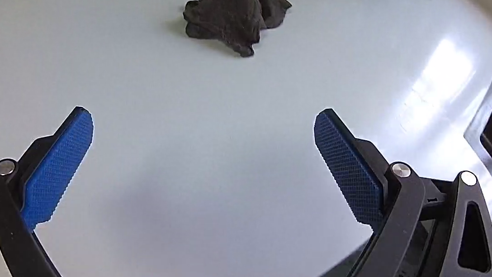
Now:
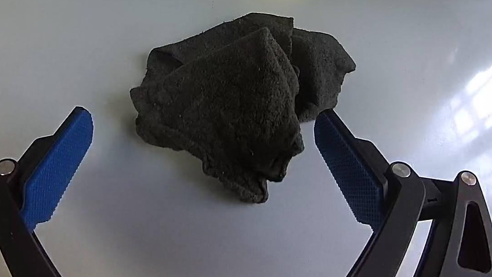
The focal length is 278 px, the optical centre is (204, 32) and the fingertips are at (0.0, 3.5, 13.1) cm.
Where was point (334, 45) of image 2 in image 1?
out of view
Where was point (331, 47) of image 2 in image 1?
out of view
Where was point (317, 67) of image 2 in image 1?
[270, 3]
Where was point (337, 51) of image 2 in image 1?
out of view
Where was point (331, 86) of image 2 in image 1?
[278, 11]
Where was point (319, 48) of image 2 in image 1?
out of view
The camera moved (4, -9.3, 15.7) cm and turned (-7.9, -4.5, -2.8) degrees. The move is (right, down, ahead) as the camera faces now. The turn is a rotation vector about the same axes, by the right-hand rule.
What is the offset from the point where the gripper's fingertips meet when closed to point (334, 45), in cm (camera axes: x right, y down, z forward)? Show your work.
Same point in image 1: out of view, so can't triangulate
Depth ≈ 16.5 cm
Right of the camera ≈ 8.4 cm
Down from the camera ≈ 0.9 cm
Offset = (right, down, depth) − fingertips = (8.4, 0.9, 16.5) − (0.0, 3.5, 13.1) = (8.4, -2.6, 3.4) cm
Between the fingers? no
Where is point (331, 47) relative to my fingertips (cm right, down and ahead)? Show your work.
Same point in image 1: out of view, so can't triangulate
Depth ≈ 16.3 cm
Right of the camera ≈ 8.1 cm
Down from the camera ≈ 1.0 cm
Offset = (right, down, depth) − fingertips = (8.1, 1.0, 16.3) − (0.0, 3.5, 13.1) = (8.1, -2.5, 3.2) cm
Between the fingers? no
